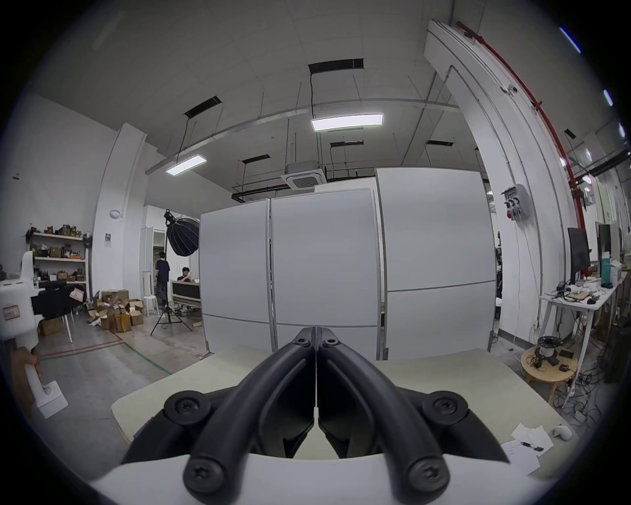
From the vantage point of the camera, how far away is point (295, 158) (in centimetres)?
697.6

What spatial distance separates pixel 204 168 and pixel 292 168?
5.168 metres

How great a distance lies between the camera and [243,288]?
1789 mm

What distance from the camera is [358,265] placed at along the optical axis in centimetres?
156.1

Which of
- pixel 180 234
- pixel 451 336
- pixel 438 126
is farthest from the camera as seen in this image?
pixel 438 126

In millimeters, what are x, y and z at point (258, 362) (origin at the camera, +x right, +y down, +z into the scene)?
(-398, 762, 1120)

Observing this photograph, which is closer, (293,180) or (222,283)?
(222,283)

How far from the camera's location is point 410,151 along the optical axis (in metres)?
6.120

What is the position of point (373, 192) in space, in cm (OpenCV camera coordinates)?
(52.0, -54.3, 157.5)

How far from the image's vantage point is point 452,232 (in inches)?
54.49

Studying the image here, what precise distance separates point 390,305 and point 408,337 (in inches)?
14.06

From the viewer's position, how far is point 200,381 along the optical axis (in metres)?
0.771

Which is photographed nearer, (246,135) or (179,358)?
(179,358)

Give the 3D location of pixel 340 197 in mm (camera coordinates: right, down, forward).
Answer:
(226, -498, 1635)

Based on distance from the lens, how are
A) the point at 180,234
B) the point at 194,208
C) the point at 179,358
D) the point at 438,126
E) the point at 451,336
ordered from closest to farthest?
1. the point at 451,336
2. the point at 179,358
3. the point at 180,234
4. the point at 438,126
5. the point at 194,208

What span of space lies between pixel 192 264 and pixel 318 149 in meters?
6.461

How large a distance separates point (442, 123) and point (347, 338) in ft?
23.308

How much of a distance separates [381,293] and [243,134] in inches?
253.38

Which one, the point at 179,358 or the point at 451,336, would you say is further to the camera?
the point at 179,358

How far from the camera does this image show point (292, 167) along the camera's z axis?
445.0 cm

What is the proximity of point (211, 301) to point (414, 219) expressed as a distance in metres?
2.265

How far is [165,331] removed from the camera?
8.017ft

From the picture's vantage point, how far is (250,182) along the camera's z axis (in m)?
8.306
